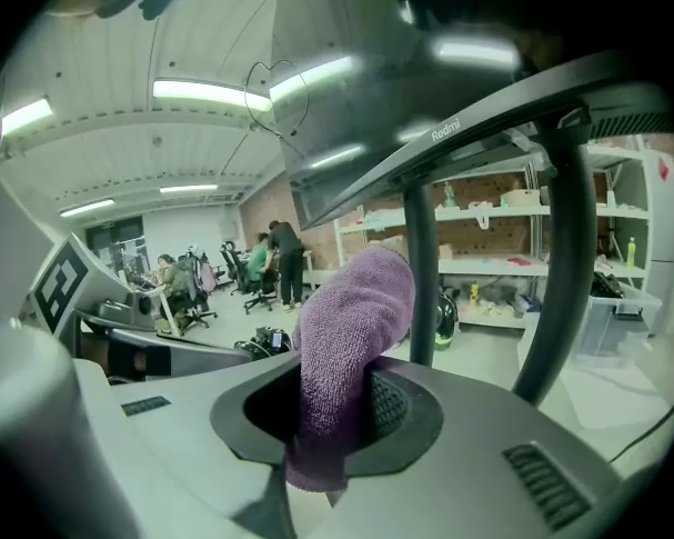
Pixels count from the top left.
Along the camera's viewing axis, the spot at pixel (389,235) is 83.9 in out.
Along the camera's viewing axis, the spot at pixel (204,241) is 153.2 in out.
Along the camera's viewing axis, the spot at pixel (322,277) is 126.4 in out.
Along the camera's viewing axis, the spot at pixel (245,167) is 123.4 in out.
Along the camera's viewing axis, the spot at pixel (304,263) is 135.4 in out.
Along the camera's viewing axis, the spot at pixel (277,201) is 140.2 in out.
